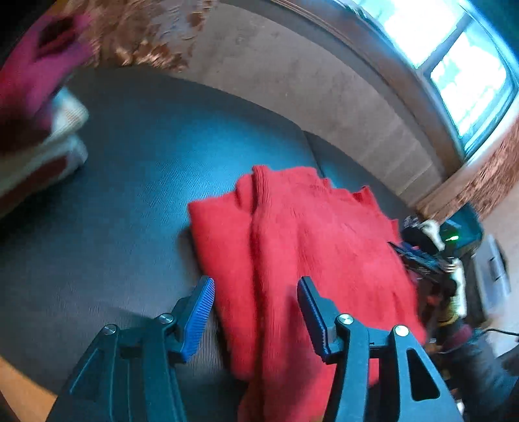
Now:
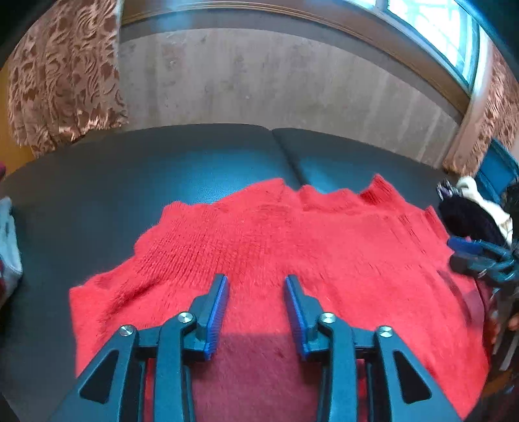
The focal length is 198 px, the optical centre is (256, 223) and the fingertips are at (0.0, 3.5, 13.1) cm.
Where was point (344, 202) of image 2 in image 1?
[346, 196]
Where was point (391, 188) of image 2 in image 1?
[372, 197]
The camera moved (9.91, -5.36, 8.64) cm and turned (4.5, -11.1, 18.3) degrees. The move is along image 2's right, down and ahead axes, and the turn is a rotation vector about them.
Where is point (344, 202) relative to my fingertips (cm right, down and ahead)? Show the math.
In image 1: (346, 196)
Lens distortion: too large to triangulate
Depth by eye: about 20.8 cm
Right of the camera: about 10.1 cm
Down from the camera: about -2.3 cm
From the fingertips = (right, down, depth) - fingertips = (10.1, -2.3, 20.8) - (0.0, 3.5, 13.1) = (10.1, -5.8, 7.7) cm
Between the fingers? no
